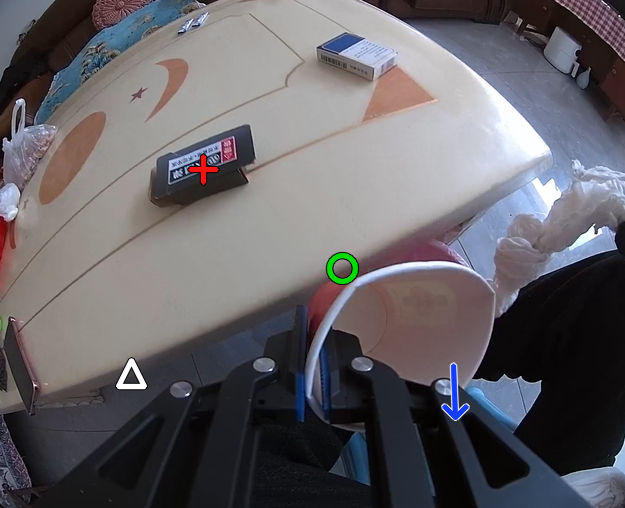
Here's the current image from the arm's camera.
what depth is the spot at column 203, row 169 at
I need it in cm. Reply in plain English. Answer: It's roughly 20.8 cm from the lens.
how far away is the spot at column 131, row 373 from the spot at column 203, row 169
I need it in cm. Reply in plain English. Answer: 21.1 cm
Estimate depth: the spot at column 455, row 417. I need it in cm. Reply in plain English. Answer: 5.2 cm from the camera.
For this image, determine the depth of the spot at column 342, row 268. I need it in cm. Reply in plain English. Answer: Close to 20.1 cm.
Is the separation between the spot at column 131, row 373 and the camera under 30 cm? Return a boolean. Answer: True
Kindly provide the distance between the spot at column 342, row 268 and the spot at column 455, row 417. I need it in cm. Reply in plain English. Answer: The distance is about 15.3 cm.
